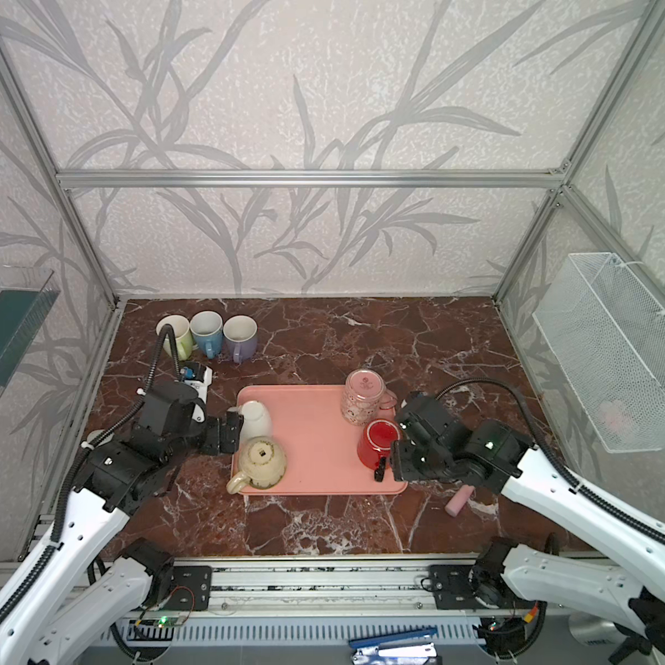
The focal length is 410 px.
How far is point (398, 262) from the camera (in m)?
1.204
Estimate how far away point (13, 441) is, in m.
0.848
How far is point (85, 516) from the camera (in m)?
0.457
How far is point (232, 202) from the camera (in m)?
1.042
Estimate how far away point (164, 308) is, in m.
1.226
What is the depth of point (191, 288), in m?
1.259
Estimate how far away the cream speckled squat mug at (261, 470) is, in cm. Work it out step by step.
Physical span ≈ 9.4 cm
Edge pixels: (239, 462), (283, 477)
Span in pixels = √((283 − 239)² + (477 − 462)²) = 46 px
Depth = focal length × physical span ÷ span in pixels = 410 × 9.4 ÷ 46 = 83.8 cm
